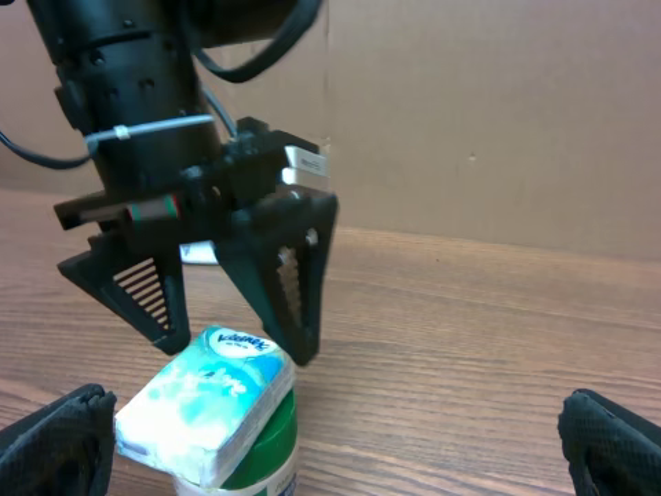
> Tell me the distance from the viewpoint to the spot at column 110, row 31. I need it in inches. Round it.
It's 7 inches away.
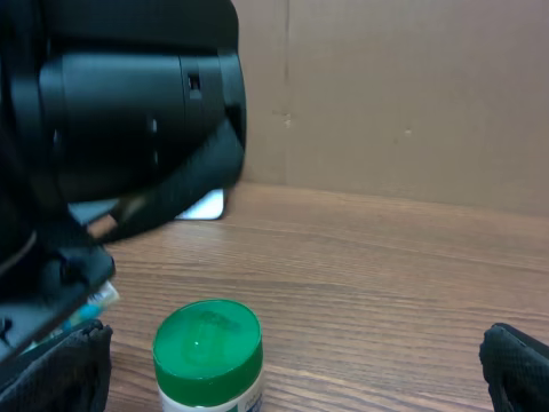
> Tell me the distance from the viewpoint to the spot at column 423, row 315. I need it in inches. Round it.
It's 14 inches away.
